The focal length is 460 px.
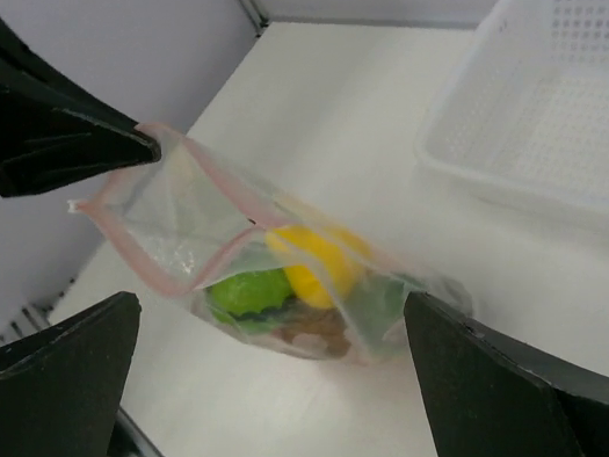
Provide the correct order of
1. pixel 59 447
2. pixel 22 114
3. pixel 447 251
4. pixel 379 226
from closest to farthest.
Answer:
1. pixel 59 447
2. pixel 22 114
3. pixel 447 251
4. pixel 379 226

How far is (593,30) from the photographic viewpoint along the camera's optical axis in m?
0.511

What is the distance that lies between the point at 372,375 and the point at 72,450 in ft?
1.326

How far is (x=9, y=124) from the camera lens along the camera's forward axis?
218mm

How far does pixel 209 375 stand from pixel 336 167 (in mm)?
324

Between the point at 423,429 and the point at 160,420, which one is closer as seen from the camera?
the point at 423,429

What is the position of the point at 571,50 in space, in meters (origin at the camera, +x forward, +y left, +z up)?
(0.539, -0.307, 0.205)

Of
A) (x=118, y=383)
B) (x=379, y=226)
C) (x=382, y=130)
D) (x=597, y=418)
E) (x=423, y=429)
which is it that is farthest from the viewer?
(x=382, y=130)

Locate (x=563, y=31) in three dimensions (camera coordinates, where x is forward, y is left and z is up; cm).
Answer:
(53.0, -29.3, 22.3)

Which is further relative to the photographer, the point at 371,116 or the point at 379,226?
the point at 371,116

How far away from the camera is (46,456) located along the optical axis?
3.42 inches

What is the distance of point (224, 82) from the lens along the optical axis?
96.0 centimetres

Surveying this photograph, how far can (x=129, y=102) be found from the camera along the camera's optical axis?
2.690ft

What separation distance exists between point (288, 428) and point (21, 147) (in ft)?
1.250

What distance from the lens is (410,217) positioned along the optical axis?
549 millimetres

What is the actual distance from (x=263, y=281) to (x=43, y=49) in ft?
1.950

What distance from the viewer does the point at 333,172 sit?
2.099ft

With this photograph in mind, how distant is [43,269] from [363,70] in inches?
25.86

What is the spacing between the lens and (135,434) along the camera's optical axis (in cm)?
55.4

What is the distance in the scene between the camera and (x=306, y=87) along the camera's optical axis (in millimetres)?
762

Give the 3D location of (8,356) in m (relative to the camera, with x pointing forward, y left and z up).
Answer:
(0.085, 0.058, -0.025)

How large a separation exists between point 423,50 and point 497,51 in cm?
18.6

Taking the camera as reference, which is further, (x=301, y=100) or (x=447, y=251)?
(x=301, y=100)
